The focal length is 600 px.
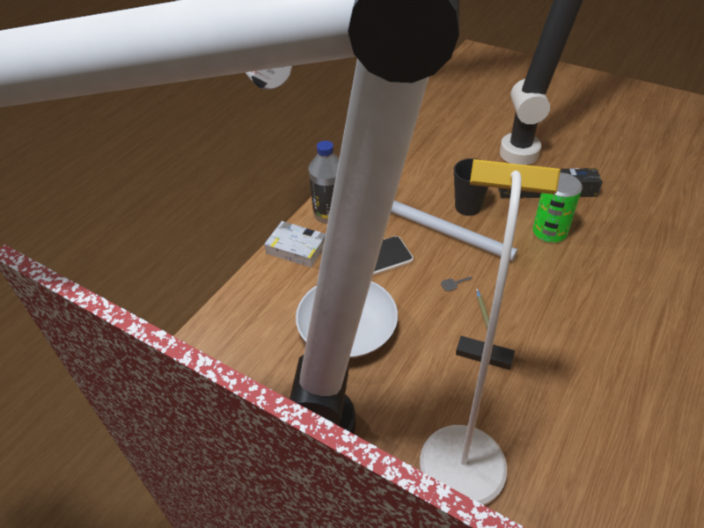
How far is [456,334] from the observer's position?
1.007 meters

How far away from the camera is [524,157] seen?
1.294 meters

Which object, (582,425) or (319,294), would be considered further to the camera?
(582,425)

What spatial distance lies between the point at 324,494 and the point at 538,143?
0.967m

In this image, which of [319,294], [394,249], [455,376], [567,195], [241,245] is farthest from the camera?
[241,245]

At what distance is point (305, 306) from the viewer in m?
1.023

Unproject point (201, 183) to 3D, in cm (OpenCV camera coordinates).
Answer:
(-63.6, -34.1, 255.3)

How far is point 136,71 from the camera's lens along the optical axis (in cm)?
45.2

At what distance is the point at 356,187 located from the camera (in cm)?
52.2

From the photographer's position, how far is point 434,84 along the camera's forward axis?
1560 millimetres

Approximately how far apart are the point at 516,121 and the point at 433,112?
0.852 feet

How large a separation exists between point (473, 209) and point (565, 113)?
0.448 m

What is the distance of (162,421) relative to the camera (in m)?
0.757

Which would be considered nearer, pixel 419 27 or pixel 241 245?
pixel 419 27

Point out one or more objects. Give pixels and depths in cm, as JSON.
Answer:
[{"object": "box", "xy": [296, 244], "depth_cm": 113.0}, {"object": "can", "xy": [557, 210], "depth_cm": 108.6}, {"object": "block", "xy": [475, 352], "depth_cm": 96.3}, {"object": "cup", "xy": [467, 193], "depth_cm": 115.8}]

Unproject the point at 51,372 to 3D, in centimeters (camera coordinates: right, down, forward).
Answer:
(-95.6, 34.6, 191.5)

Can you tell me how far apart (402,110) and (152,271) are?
191.1 cm

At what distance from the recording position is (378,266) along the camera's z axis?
111.0cm
